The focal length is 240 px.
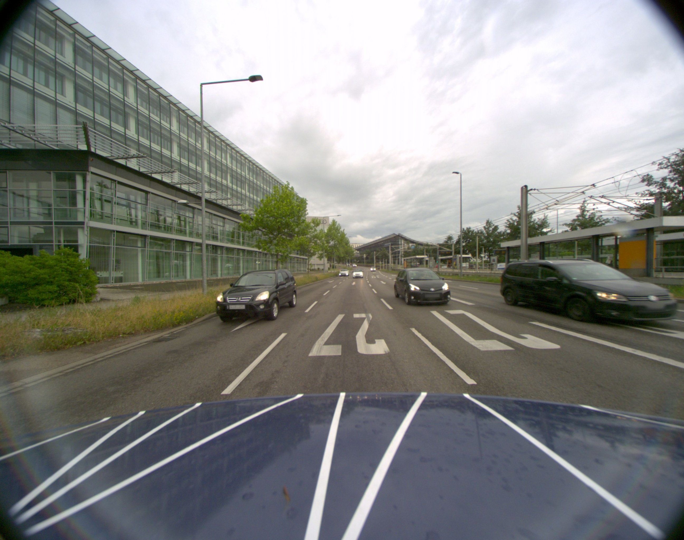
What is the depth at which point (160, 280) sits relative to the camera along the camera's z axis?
2220cm

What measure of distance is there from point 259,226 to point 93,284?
11.6 m

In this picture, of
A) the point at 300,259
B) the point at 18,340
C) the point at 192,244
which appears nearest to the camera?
the point at 18,340

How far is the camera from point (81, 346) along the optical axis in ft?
17.7

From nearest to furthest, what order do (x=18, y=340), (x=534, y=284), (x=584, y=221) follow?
(x=18, y=340) → (x=534, y=284) → (x=584, y=221)

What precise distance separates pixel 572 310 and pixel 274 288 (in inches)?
362

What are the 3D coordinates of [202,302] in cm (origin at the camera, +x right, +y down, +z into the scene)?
(-627, 131, 1070)

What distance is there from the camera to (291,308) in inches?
401

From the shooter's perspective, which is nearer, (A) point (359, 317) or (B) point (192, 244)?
(A) point (359, 317)

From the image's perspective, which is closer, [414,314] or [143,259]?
[414,314]

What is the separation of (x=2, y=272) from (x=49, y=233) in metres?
10.1

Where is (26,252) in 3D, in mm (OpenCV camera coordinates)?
(-21049, -1351, 15968)

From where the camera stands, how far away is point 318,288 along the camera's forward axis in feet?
68.2

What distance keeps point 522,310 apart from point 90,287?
60.2 feet

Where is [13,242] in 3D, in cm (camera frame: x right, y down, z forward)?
(-2122, -197, 1546)

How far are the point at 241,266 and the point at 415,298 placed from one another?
1236 inches

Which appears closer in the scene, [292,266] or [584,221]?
[584,221]

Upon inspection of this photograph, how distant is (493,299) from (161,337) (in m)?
11.6

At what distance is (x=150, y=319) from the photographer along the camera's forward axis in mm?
7277

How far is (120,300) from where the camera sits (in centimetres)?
1304

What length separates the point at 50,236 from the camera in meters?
17.2

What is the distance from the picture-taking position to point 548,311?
7.13m

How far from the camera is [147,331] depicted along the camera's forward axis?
661 centimetres
